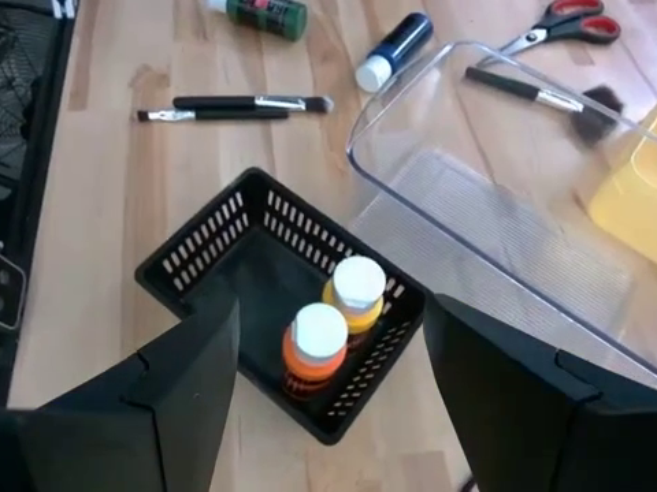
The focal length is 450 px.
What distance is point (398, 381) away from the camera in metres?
0.309

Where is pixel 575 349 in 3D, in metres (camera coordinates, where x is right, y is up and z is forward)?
(0.179, -0.075, 0.335)

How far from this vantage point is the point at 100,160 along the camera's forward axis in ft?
1.182

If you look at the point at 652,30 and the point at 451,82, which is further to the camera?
the point at 652,30

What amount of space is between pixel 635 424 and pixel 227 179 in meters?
0.345

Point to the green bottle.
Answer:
[262,14]

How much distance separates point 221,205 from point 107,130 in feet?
0.520

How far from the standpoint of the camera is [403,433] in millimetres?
294

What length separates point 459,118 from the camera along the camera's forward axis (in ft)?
1.405

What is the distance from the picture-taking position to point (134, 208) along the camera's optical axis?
34.4 centimetres

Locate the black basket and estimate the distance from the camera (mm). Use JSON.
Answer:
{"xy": [207, 246], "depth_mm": 309}

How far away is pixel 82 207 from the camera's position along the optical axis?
33.9 centimetres

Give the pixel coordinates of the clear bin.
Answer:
(482, 205)

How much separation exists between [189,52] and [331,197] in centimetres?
21.3

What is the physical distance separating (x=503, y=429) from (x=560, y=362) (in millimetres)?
15

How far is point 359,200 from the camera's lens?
1.222ft

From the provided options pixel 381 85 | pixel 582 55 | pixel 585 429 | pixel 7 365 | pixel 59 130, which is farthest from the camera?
pixel 582 55

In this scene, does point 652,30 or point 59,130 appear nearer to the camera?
point 59,130

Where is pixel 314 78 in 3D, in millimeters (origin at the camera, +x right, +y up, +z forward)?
(-14, 162, 431)

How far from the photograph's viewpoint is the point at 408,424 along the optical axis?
297 millimetres
